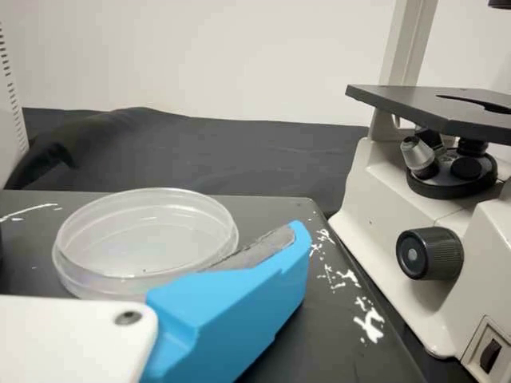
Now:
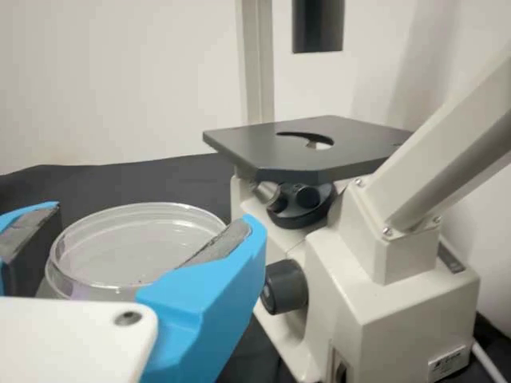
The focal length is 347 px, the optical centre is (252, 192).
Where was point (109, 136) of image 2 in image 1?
[207, 88]
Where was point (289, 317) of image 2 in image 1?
[423, 287]
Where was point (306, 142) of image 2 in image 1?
[482, 107]
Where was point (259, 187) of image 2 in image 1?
[415, 148]
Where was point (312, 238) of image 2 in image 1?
[485, 207]
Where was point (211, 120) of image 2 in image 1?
[307, 88]
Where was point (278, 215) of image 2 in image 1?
[425, 181]
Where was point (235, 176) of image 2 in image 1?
[366, 139]
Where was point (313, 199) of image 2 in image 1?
[475, 169]
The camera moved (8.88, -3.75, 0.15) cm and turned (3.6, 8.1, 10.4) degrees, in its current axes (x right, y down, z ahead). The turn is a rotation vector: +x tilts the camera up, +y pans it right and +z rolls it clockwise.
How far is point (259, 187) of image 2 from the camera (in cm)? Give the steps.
Match in image 1: (415, 148)
Lens distortion: small
Corrected for the turn = (415, 148) rotated by (-3.6, -8.1, -10.4) degrees = (350, 149)
Shift in x = 350 - 259 = 91 px
Pixels from centre = 350 - 252 = 98 px
Depth = (focal length * move right - pixels from centre * move ahead) / shift = (347 * 8.88 - 98 * 0.15) / 91 = (3081.36 - 14.7) / 91 = 3066.66 / 91 = 33.7 cm
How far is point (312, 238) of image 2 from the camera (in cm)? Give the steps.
Match in image 1: (485, 207)
Lens distortion: small
Corrected for the turn = (485, 207) rotated by (-3.6, -8.1, -10.4) degrees = (421, 192)
Shift in x = 421 - 312 = 109 px
Pixels from centre = 421 - 252 = 169 px
Depth = (focal length * move right - pixels from centre * move ahead) / shift = (347 * 8.88 - 169 * 0.15) / 109 = (3081.36 - 25.35) / 109 = 3056.01 / 109 = 28.0 cm
